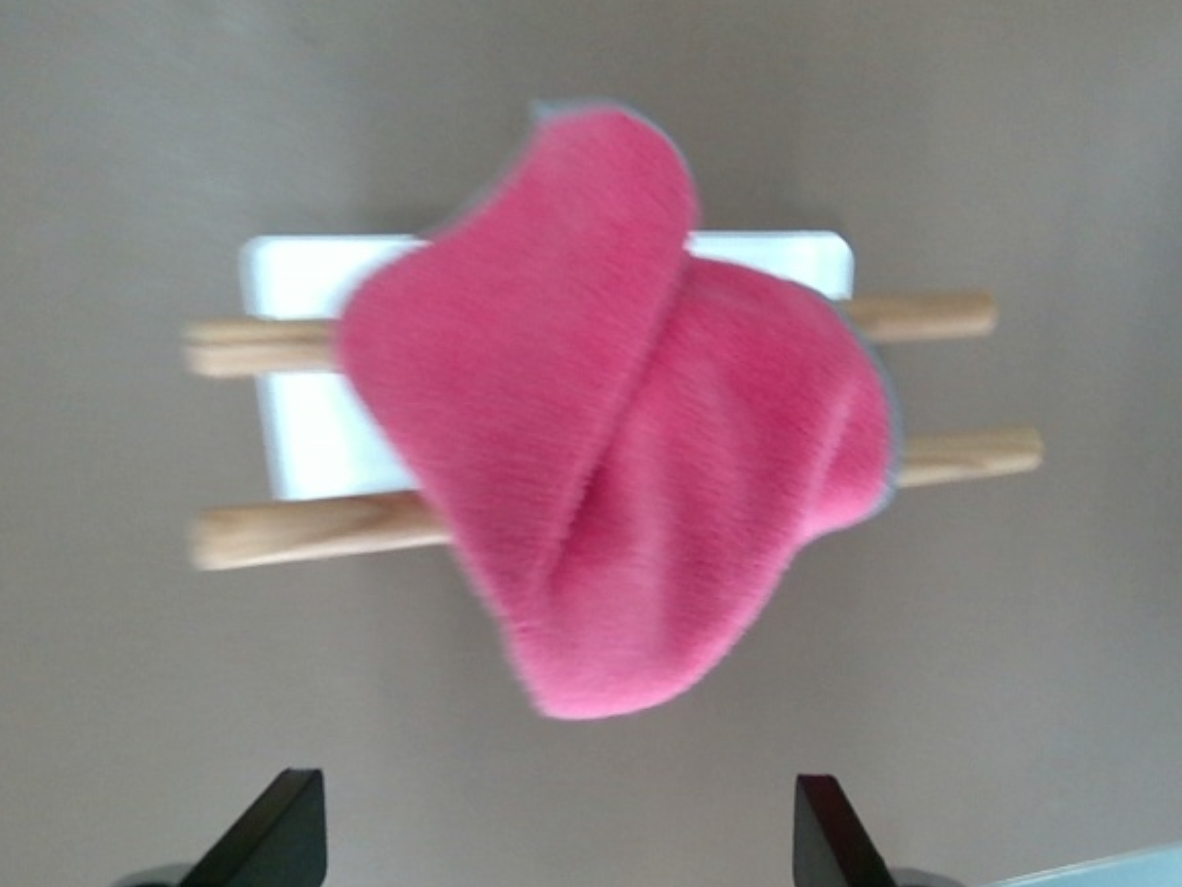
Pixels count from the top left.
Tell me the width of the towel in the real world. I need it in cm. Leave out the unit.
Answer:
11.2
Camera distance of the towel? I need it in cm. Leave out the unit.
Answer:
16.7
